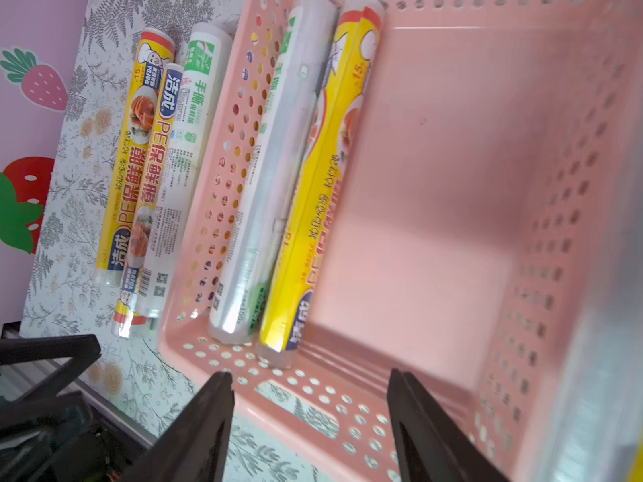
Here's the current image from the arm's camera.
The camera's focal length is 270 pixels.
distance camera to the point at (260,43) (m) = 0.25
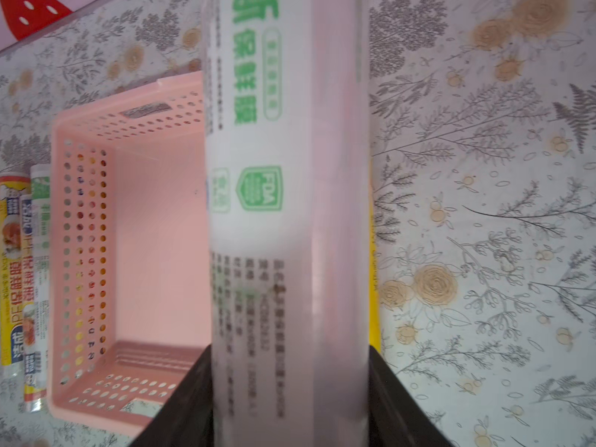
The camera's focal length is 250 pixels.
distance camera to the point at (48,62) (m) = 0.43
